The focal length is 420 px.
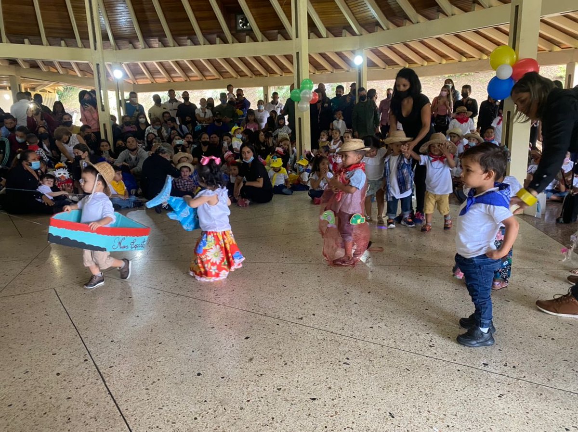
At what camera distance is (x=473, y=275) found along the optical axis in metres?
2.46

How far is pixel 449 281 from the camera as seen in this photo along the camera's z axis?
340cm

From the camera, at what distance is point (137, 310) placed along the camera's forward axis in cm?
309

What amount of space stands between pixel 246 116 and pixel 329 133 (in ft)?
8.16

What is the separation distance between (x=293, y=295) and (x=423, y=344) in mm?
1094

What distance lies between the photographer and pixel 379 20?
1001 centimetres

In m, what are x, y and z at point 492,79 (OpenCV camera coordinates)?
(2.61, -1.76, 5.35)

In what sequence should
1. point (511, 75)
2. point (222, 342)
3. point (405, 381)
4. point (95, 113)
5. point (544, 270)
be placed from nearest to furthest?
1. point (405, 381)
2. point (222, 342)
3. point (544, 270)
4. point (511, 75)
5. point (95, 113)

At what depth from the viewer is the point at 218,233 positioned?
365 cm

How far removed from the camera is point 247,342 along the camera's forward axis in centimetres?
260

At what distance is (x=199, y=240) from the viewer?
370 cm

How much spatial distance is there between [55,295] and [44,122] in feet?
24.4

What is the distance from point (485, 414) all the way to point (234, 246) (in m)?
2.38

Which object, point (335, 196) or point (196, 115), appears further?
point (196, 115)

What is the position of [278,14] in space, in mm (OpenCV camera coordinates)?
(-283, -5514, 11414)

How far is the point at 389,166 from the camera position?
4.89 metres

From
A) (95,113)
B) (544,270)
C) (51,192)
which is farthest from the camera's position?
(95,113)

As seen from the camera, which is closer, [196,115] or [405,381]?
[405,381]

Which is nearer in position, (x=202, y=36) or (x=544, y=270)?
(x=544, y=270)

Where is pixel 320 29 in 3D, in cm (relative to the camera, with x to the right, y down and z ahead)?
(83, -496, 1109)

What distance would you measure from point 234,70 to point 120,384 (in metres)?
14.3

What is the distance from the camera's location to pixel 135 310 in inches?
122

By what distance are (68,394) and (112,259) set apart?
1580 millimetres
